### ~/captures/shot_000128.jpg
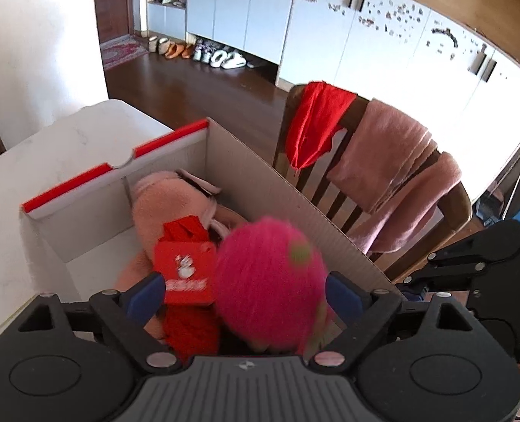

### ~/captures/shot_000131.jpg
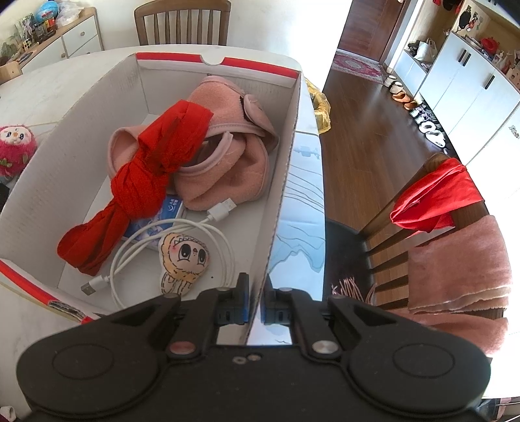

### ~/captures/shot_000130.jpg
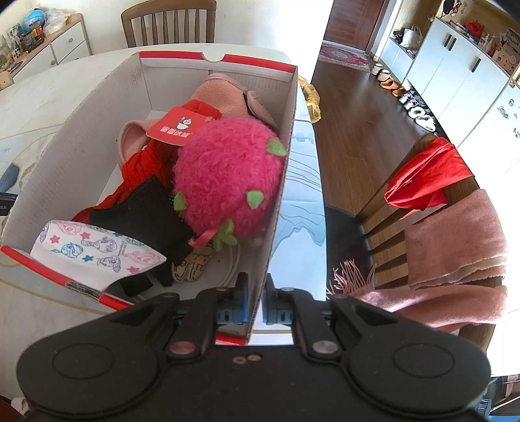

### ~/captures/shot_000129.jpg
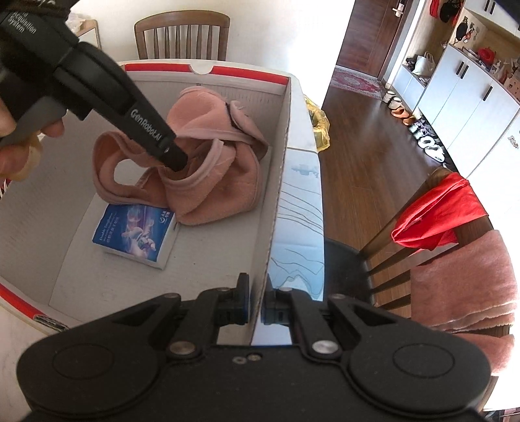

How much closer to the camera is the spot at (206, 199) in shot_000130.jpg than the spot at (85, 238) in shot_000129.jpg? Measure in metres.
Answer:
0.062
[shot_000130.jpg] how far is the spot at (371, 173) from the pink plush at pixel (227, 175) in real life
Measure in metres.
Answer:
1.361
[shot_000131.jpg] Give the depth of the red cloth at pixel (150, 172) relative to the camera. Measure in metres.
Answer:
0.188
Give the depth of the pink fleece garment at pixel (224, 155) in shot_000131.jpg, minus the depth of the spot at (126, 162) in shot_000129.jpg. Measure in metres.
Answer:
-0.062
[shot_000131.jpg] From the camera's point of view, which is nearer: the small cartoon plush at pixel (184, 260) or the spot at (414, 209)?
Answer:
small cartoon plush at pixel (184, 260)
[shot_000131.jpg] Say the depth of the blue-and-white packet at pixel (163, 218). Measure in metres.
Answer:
0.214
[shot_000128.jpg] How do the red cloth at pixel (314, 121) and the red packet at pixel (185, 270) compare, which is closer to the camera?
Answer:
red packet
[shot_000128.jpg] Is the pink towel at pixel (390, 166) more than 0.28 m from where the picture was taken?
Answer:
Yes
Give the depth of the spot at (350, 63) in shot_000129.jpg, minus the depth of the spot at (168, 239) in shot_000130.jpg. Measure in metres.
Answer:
2.016
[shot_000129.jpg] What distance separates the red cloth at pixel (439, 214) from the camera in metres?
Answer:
0.347
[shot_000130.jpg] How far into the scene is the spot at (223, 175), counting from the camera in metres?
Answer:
0.146
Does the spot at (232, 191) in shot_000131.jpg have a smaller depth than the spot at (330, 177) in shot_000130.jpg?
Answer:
Yes
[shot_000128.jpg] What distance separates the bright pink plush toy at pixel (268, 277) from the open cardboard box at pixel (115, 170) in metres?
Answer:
0.172
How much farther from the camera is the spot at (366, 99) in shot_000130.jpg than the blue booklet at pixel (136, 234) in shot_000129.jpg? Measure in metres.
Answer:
1.483
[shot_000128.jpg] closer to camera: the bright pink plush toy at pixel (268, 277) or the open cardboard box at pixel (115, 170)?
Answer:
bright pink plush toy
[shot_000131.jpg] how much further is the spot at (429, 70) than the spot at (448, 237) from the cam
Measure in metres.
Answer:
1.123
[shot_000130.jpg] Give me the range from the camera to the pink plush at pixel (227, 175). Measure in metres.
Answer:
0.146
